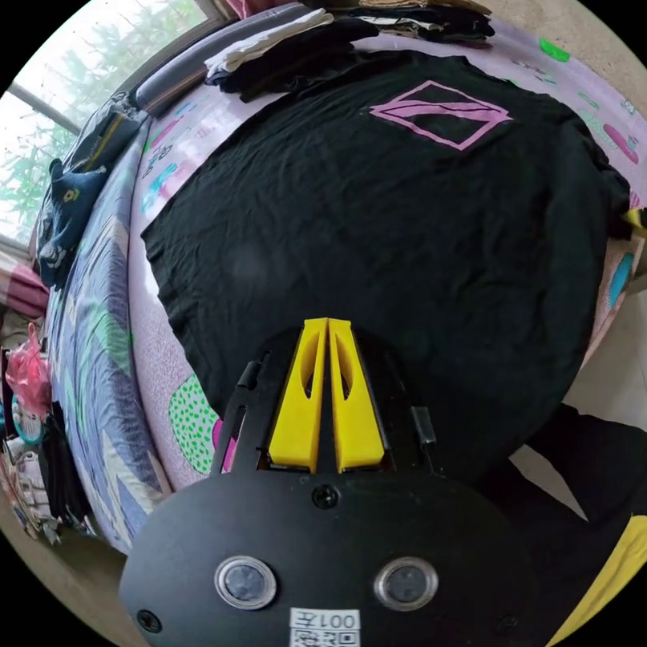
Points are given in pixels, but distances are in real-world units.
### For the log: distance between the spot at pixel 403,160 and the spot at pixel 476,469?
My estimate is 35.3 cm.

### whats closer to the camera the spot at pixel 476,469 or the spot at pixel 201,338
The spot at pixel 476,469.

### Report the depth value at the spot at pixel 403,160.
Estimated at 22.6 cm.

### Is the spot at pixel 466,442 more than 27 cm from where the picture was taken?
Nope.

### Range to the spot at pixel 459,163?
Looks like 20.3 cm.

### For this image, determine the depth of the spot at pixel 475,304.
Estimated at 18.1 cm.

### Kindly provide the distance between the spot at pixel 459,163 and the spot at pixel 475,304.
Around 18.4 cm, point to point.

